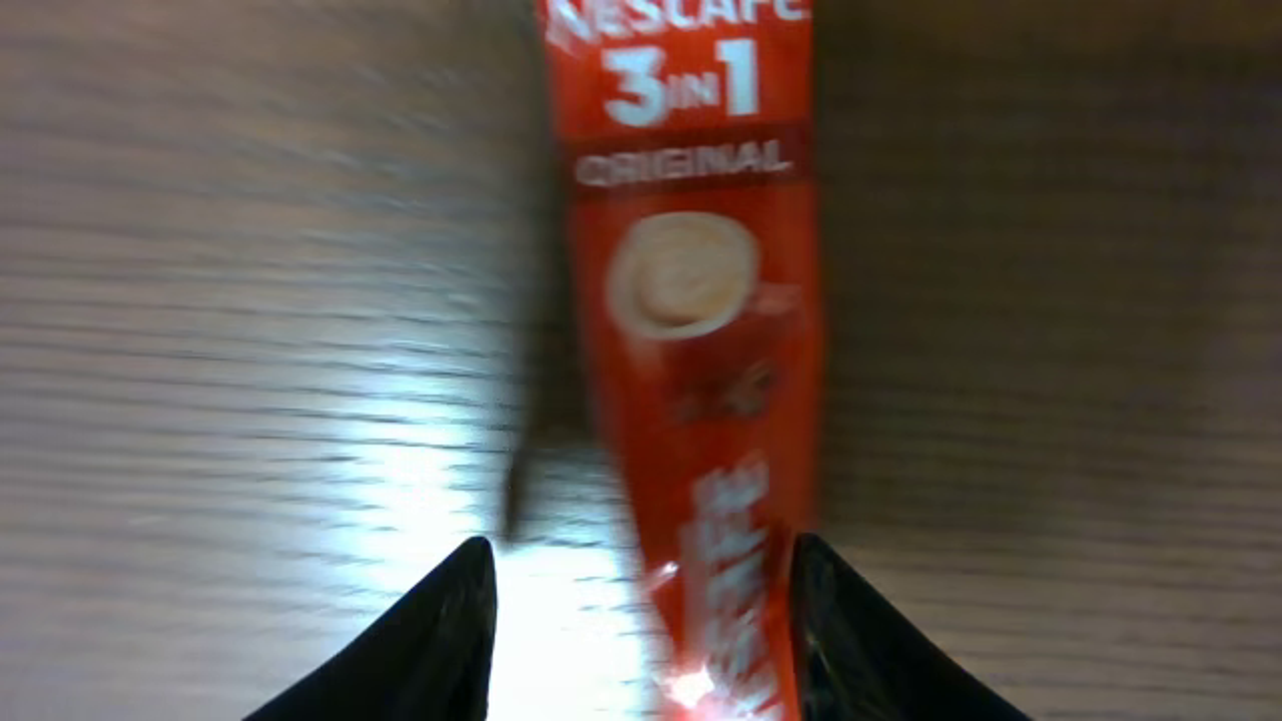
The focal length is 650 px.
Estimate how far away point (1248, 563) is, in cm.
10.3
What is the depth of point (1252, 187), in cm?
8.8
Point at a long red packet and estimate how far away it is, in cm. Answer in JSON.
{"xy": [678, 71], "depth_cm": 7.4}
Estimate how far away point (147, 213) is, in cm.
8.8
